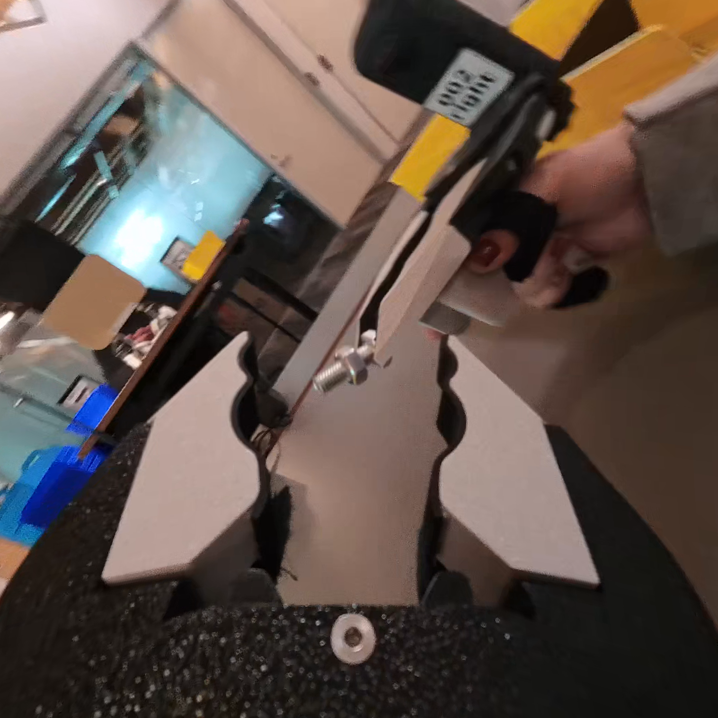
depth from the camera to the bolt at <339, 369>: 0.17 metres.
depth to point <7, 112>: 2.99 metres.
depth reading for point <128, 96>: 3.44 metres.
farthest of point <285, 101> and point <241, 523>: Point <285, 101>.
